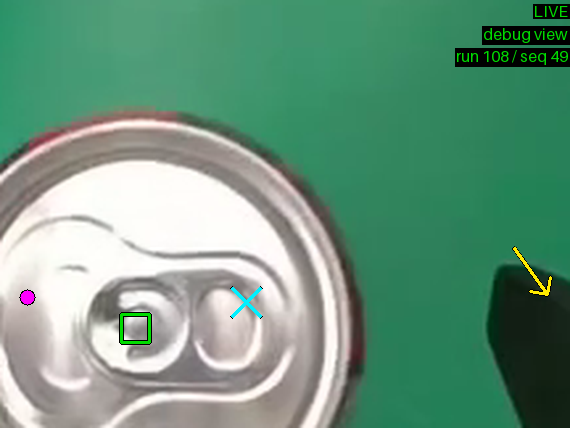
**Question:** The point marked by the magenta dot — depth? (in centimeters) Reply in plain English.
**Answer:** Its depth is about 10.4cm.

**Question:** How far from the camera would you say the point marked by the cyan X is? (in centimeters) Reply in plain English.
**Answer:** 10.8cm, roughly.

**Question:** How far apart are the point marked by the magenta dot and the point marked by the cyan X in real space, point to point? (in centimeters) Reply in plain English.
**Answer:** They're about 2.7cm apart.

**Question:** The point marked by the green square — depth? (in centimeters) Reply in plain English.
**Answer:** It's 10.5cm away.

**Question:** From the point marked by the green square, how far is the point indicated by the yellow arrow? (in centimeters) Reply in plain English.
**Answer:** Estimated: 4.7cm.

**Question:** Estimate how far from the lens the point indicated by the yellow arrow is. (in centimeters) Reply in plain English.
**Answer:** Maybe 10.2cm.

